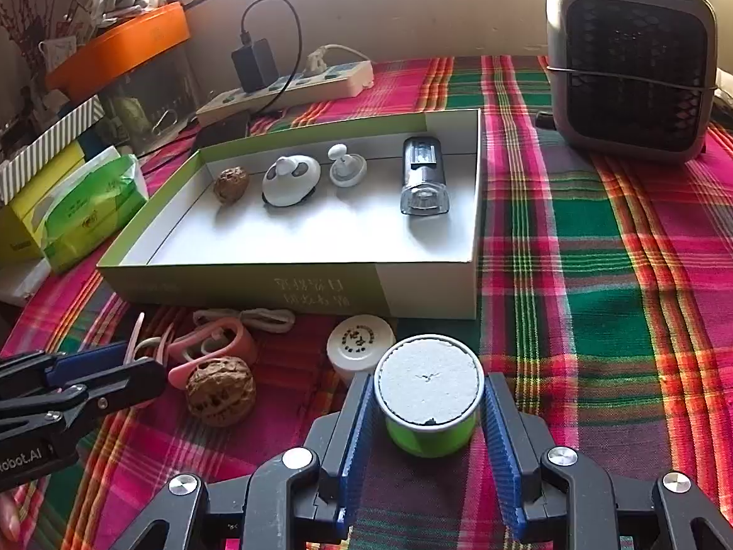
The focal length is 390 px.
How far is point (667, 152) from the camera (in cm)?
21.7
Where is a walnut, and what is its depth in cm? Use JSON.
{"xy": [219, 387], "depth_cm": 13.4}
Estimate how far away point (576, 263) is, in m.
0.182
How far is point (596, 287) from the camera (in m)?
0.168
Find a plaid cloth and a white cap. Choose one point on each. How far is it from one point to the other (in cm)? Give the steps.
Plaid cloth: at (691, 316), depth ≈ 14.8 cm
White cap: at (358, 342), depth ≈ 14.5 cm
Offset in the image plane ≈ 14.9 cm
Depth offset = 14.8 − 14.5 = 0.3 cm
Straight-line distance = √(offset in the image plane² + depth offset²) = √(14.9² + 0.3²) = 14.9 cm
